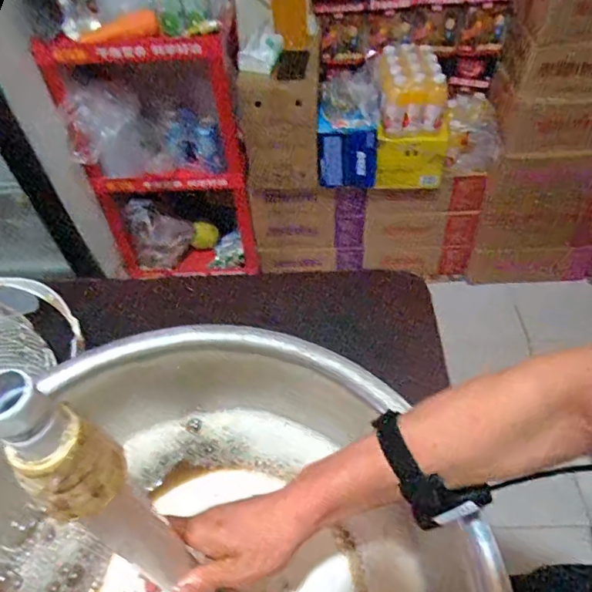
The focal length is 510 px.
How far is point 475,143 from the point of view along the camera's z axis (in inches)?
57.25

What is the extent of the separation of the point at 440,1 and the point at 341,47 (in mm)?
281

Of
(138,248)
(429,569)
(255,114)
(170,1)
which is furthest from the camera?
(138,248)

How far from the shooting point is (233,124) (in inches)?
55.65

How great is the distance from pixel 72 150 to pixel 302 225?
71.5 centimetres

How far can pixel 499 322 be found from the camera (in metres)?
1.988

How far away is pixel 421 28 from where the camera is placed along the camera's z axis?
4.467 ft

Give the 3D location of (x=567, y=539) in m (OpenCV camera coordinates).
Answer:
(0.613, 0.551, 1.152)

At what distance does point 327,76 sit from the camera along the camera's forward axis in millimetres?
1407

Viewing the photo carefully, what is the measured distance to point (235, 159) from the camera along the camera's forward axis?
1.504m

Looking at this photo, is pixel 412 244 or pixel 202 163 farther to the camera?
pixel 412 244

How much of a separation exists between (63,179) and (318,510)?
1.260 metres

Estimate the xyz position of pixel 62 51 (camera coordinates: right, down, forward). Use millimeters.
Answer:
(-562, -590, 1231)

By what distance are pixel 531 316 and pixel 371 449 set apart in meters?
1.711

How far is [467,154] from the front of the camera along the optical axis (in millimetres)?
1465

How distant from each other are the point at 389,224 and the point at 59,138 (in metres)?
1.005

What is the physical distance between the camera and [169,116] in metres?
1.397

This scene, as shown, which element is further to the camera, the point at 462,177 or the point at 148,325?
the point at 148,325

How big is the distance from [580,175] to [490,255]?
15.65 inches

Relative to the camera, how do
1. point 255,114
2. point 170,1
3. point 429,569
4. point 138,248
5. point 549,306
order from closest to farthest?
point 429,569, point 170,1, point 255,114, point 138,248, point 549,306

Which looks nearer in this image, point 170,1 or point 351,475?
point 351,475

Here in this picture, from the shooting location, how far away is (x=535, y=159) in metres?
1.474

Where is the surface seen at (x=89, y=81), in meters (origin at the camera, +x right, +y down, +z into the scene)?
(-0.516, -0.537, 1.277)
